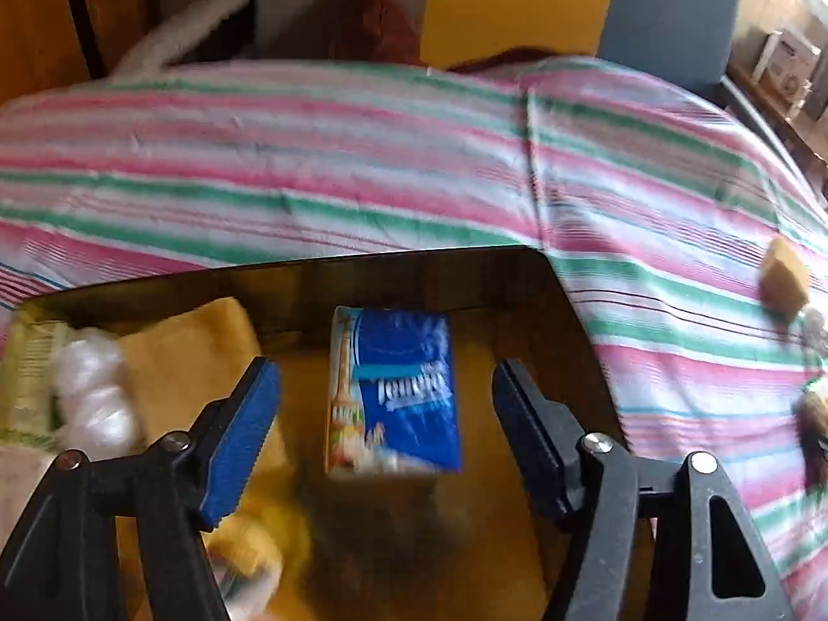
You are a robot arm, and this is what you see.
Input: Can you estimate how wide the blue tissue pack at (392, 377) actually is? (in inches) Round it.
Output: 2 in
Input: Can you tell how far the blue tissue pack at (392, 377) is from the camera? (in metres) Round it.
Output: 0.15 m
